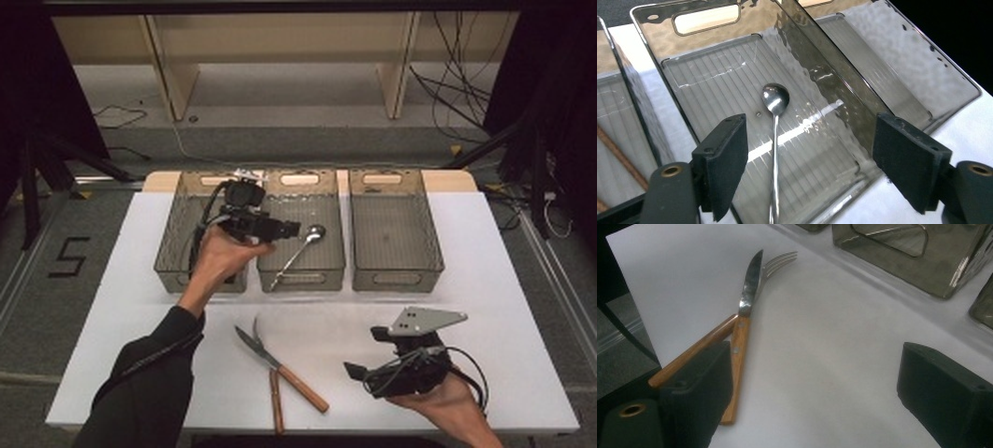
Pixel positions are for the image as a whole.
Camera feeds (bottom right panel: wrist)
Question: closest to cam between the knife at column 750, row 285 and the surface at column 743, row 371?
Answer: It looks like the surface at column 743, row 371 is nearer.

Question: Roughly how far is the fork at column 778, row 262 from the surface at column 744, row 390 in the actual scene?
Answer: approx 15.3 cm

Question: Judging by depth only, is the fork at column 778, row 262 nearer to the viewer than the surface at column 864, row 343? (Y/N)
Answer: N

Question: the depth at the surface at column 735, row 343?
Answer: The camera is 20.8 cm from the surface at column 735, row 343.

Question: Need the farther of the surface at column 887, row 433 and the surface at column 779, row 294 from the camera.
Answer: The surface at column 779, row 294, by depth.

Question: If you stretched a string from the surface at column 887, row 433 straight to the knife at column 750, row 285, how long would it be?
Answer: 18.8 cm or so.

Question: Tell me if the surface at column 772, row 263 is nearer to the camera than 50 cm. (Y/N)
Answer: Y

